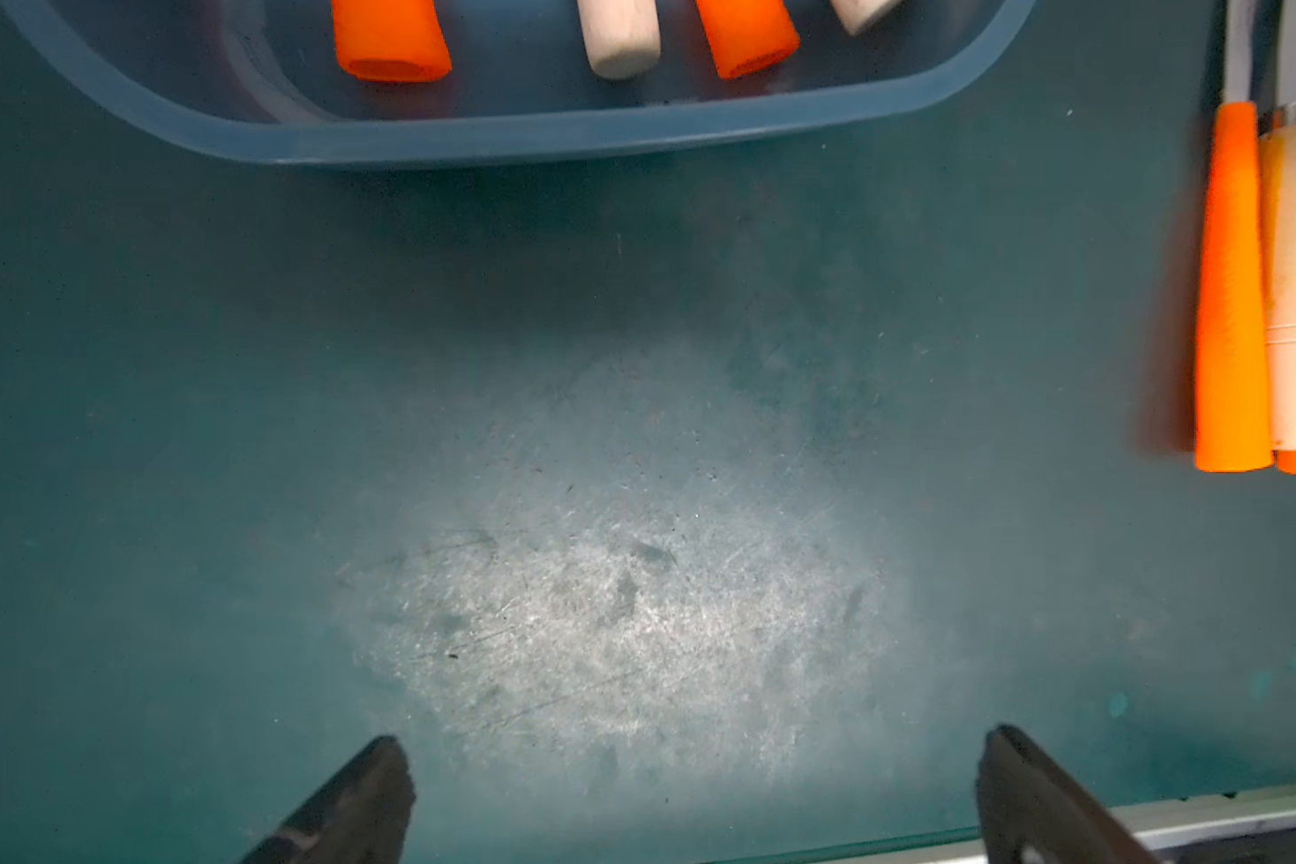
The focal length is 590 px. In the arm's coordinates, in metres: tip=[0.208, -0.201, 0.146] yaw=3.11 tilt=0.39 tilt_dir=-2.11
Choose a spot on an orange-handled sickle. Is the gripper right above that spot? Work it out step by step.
Orange-handled sickle: pixel (388, 34)
Where the gripper would land: (602, 541)
Error right in the image ≈ -0.062 m
Error up in the image ≈ 0.153 m
Image right, in the arm's axes = (cos(yaw), sin(yaw)) = (cos(3.11), sin(3.11)) = (-1.000, 0.032)
Image up, in the arm's axes = (-sin(yaw), cos(yaw)) = (-0.032, -1.000)
Move = error right × image right + error up × image up = -0.062 × (-1.000, 0.032) + 0.153 × (-0.032, -1.000) = (0.057, -0.155) m
Goal = tip + move = (0.208, -0.201) + (0.057, -0.155) = (0.265, -0.356) m
Distance to move = √(0.057² + (-0.155)²) = 0.165 m
Lined up (within 0.02 m)? 0.165 ≥ 0.02, so no
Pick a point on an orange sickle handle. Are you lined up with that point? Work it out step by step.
Orange sickle handle: pixel (1235, 443)
Where the gripper would land: (602, 541)
Error right in the image ≈ 0.270 m
Error up in the image ≈ 0.032 m
Image right, in the arm's axes = (cos(yaw), sin(yaw)) = (cos(3.11), sin(3.11)) = (-1.000, 0.032)
Image up, in the arm's axes = (-sin(yaw), cos(yaw)) = (-0.032, -1.000)
Move = error right × image right + error up × image up = 0.270 × (-1.000, 0.032) + 0.032 × (-0.032, -1.000) = (-0.271, -0.023) m
Goal = tip + move = (0.208, -0.201) + (-0.271, -0.023) = (-0.063, -0.224) m
Distance to move = √((-0.271)² + (-0.023)²) = 0.272 m
Lined up (within 0.02 m)? 0.272 ≥ 0.02, so no
